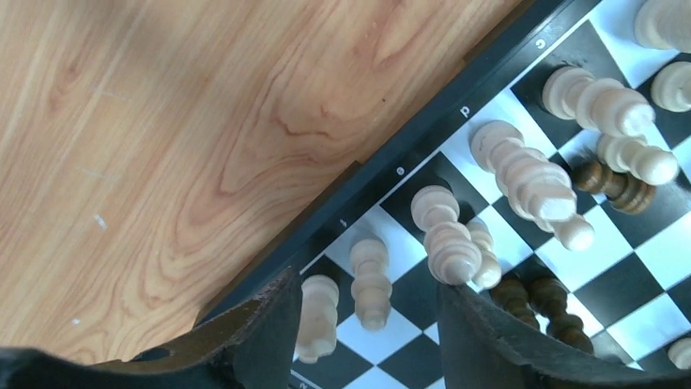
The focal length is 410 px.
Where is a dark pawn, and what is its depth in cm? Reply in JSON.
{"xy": [629, 193], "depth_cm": 14.7}
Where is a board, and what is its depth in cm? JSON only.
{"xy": [665, 281], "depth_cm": 18.4}
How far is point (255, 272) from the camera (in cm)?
17.6
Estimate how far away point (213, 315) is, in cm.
18.6
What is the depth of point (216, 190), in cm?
17.3
